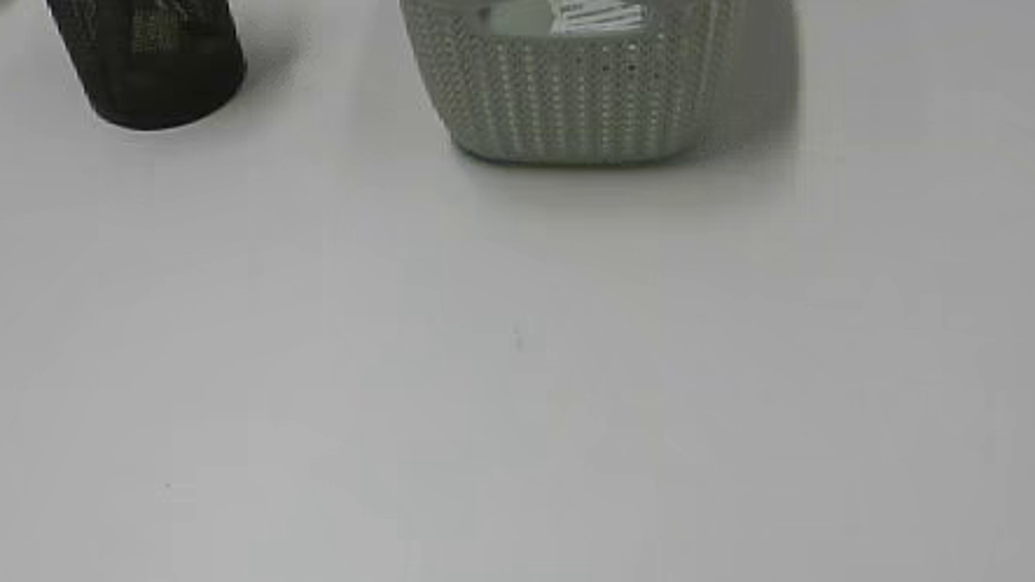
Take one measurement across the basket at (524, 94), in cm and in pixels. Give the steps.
Real size: about 13.4 cm
Edges: (414, 52), (732, 52)
Size in pixels = 732 - 414 = 318 px
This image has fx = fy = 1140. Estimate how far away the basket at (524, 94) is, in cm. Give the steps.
Depth = focal length * real size / size in pixels = 1140 * 13.4 / 318 = 48.0 cm
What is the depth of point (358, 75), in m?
0.571
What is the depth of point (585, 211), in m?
0.504
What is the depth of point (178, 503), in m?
0.420
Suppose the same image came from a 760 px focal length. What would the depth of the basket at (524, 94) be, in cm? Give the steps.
Depth = focal length * real size / size in pixels = 760 * 13.4 / 318 = 32.0 cm
